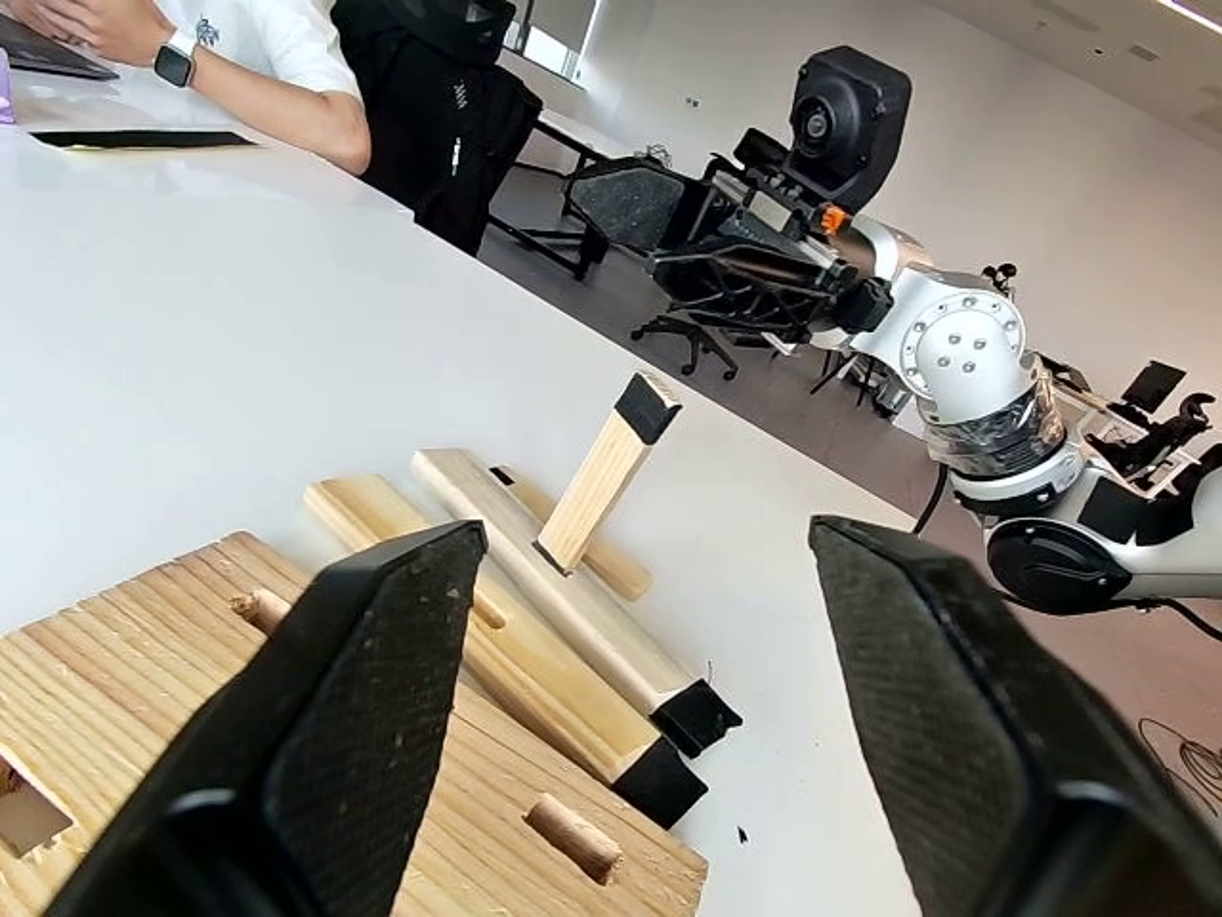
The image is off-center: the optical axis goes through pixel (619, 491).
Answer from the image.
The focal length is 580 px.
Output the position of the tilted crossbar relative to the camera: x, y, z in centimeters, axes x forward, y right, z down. (29.0, -1.4, -0.8)
